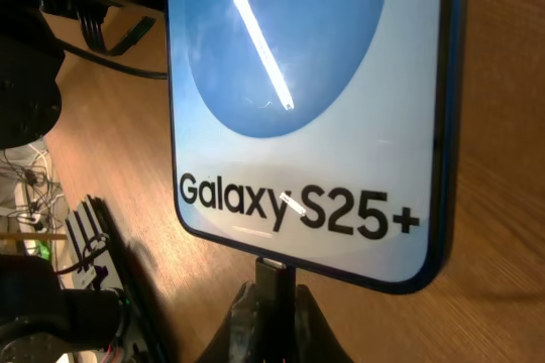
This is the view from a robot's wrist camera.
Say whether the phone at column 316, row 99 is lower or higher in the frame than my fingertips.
Higher
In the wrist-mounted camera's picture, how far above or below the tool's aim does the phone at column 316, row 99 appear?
Up by 5.9 cm
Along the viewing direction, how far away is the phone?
About 6.6 cm
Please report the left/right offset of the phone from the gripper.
Right by 0.7 cm
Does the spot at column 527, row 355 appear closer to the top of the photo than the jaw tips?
No
